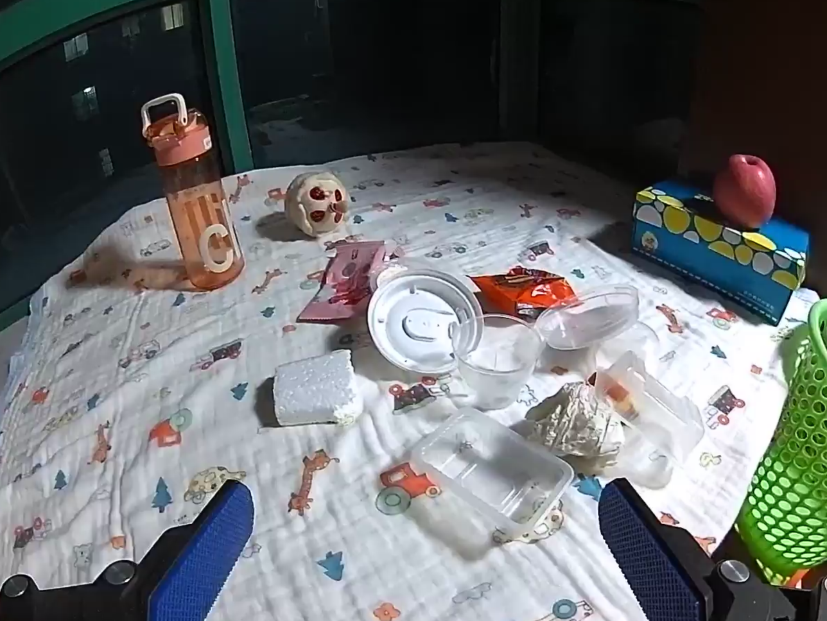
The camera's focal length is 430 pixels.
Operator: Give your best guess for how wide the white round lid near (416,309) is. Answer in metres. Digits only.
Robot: 0.076
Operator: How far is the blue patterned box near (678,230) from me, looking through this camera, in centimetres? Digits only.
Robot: 41.4
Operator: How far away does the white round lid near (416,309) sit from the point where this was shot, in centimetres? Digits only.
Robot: 36.7
